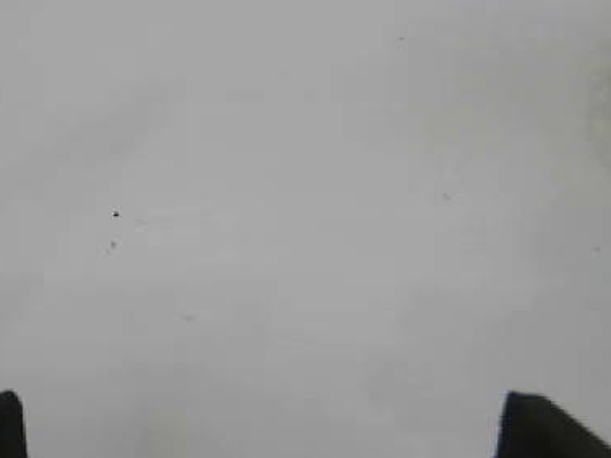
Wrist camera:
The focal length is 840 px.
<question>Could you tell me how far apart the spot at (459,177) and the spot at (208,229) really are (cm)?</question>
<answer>13.6 cm.</answer>
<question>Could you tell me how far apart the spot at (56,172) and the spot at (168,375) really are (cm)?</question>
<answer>13.9 cm.</answer>
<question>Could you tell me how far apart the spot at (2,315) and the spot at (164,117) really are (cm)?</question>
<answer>14.7 cm.</answer>
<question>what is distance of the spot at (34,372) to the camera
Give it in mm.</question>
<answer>371 mm.</answer>
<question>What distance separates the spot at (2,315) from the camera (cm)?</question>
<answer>38.8 cm.</answer>
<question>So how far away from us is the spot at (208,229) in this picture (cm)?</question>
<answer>42.4 cm.</answer>
